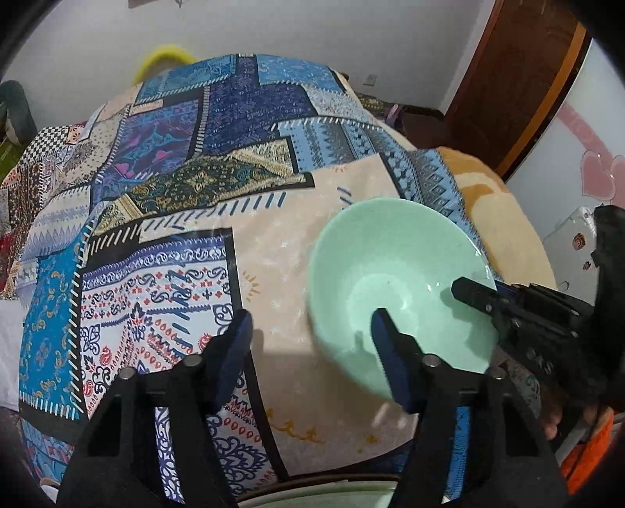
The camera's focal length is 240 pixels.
From where the picture was taken, the pale green bowl at 391,274 is about 6.8 inches away.
From where the picture was taken, the patchwork bedspread at 164,281 is about 6.0 inches away.
The scene depth at the spot at pixel 360,61 is 44.8 inches.
The spot at pixel 338,172 lies at roughly 8.5 inches from the camera.
The pale green bowl at 391,274 lies at a distance from the patchwork bedspread at 164,281 of about 6.7 inches.
From the lens, the spot at pixel 335,275 is about 5.9 inches away.
The spot at pixel 256,228 is at a depth of 7.2 inches.
